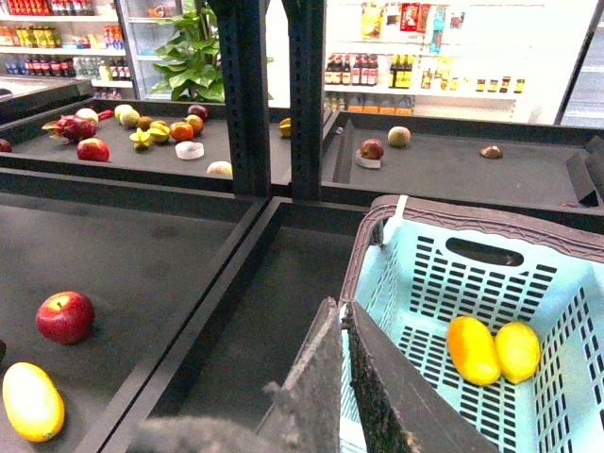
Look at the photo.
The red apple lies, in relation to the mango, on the left side of it in the image.
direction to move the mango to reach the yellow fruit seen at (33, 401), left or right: left
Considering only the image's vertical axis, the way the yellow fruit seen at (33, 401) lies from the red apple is down.
